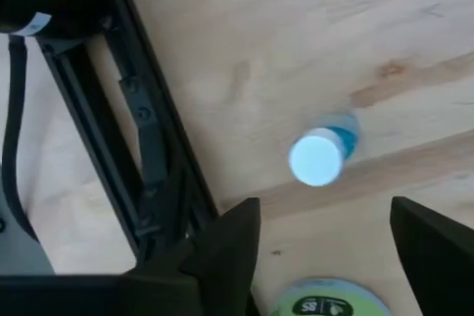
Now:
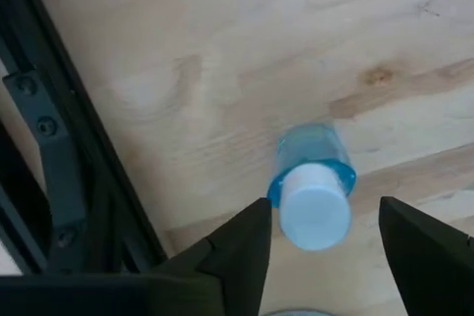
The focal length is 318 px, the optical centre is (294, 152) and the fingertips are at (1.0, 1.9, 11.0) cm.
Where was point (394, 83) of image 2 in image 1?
[405, 76]
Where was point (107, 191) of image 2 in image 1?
[180, 168]
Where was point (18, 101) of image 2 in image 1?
[126, 97]
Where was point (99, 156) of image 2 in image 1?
[176, 137]
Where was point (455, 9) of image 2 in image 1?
[458, 10]
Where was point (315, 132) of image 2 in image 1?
[337, 117]
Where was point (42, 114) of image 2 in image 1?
[141, 105]
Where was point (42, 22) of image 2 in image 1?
[144, 42]
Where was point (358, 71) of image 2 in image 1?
[374, 67]
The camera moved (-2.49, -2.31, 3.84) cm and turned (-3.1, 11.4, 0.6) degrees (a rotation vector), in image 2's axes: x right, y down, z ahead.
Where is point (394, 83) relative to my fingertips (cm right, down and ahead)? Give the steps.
Same point in image 1: (405, 76)
Lens distortion: small
With the camera's turn undone = (405, 76) rotated by (3.1, -11.4, -0.6) degrees = (338, 61)
Parallax in x = 338 - 394 = -56 px
Pixels from centre = 338 - 294 = 44 px
Depth = (focal length · move right - pixels from centre · move ahead) / parallax = (318 · (-2.49) - 44 · 3.84) / (-56) = (-791.82 - 168.96) / (-56) = -960.78 / (-56) = 17.2 cm
Right of the camera = (x - centre x) · depth / focal length = (394 - 294) · 17.2 / 318 = 5.4 cm
Down from the camera = (y - centre y) · depth / focal length = (83 - 152) · 17.2 / 318 = -3.7 cm
From the fingertips = (right, down, depth) - fingertips = (5.4, -3.7, 17.2) - (1.0, 1.9, 11.0) = (4.4, -5.6, 6.2) cm
Would closing now pinch that exact spot? no
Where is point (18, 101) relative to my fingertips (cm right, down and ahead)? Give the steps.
Same point in image 1: (126, 97)
Lens distortion: small
With the camera's turn undone = (126, 97) rotated by (3.1, -11.4, -0.6) degrees = (31, 72)
Parallax in y = 72 - 101 = -29 px
Pixels from centre = 72 - 152 = -80 px
Depth = (focal length · move down - pixels from centre · move ahead) / parallax = (318 · (-2.31) - (-80) · 3.84) / (-29) = (-734.58 - (-307.2)) / (-29) = -427.38 / (-29) = 14.7 cm
Right of the camera ≈ -12.9 cm
Down from the camera ≈ -2.4 cm
From the fingertips = (right, down, depth) - fingertips = (-12.9, -2.4, 14.7) - (1.0, 1.9, 11.0) = (-13.9, -4.3, 3.7) cm
Would closing now pinch that exact spot? no
